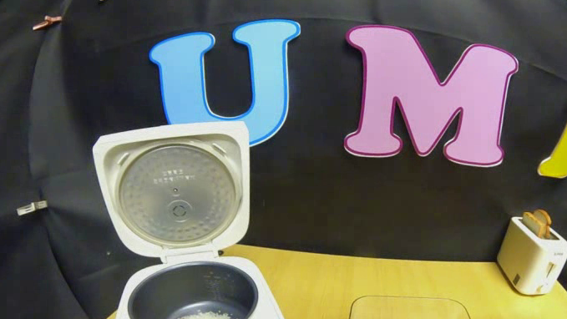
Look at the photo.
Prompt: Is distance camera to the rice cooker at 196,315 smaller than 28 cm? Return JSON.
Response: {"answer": false}

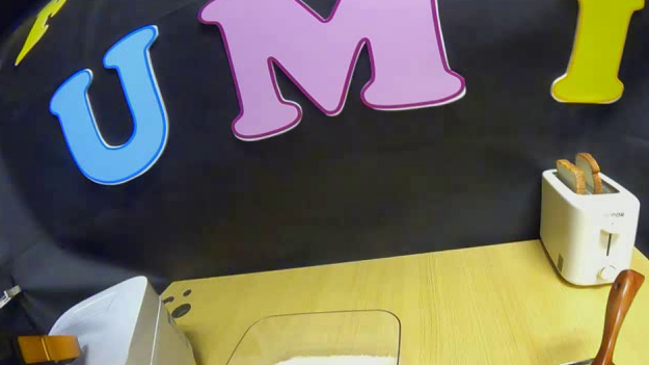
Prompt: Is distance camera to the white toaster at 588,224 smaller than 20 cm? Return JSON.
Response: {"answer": false}

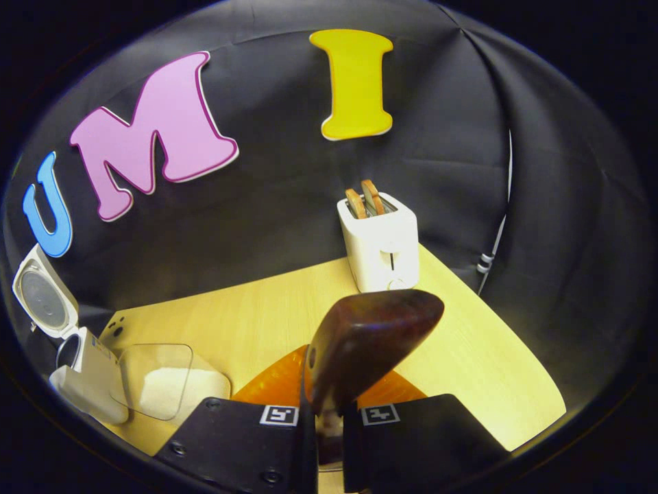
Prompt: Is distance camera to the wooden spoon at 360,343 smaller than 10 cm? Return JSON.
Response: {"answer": true}

